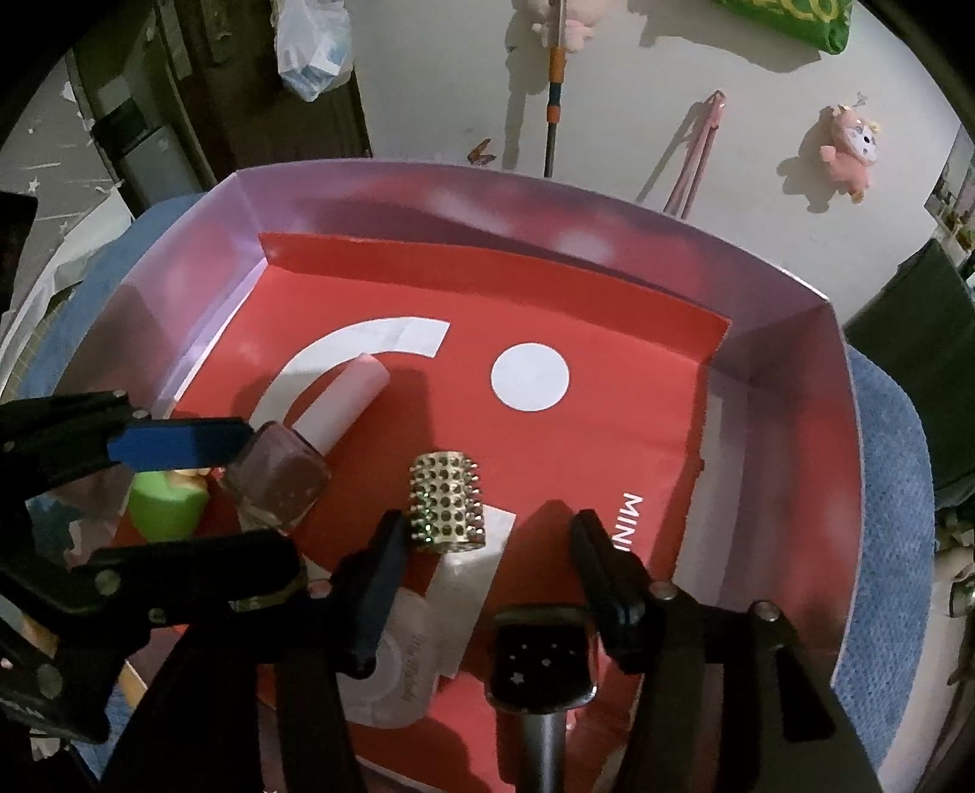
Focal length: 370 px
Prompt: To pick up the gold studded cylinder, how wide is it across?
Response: 23 millimeters

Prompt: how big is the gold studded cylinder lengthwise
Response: 33 millimeters

